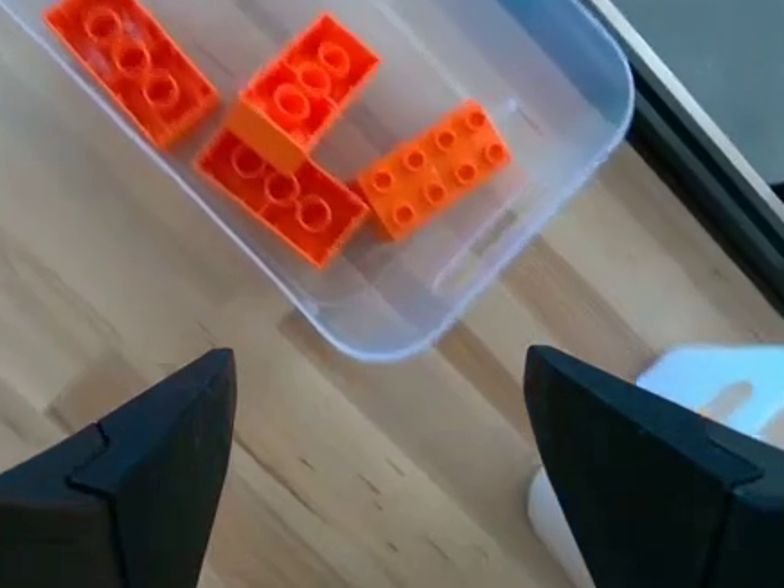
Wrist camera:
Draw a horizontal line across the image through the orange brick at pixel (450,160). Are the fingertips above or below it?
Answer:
below
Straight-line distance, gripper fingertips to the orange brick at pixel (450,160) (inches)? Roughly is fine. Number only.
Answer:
6
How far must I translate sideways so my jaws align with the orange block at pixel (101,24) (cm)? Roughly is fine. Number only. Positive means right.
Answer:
-10
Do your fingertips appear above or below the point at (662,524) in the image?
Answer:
above
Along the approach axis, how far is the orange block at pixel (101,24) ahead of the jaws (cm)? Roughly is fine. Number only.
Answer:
15
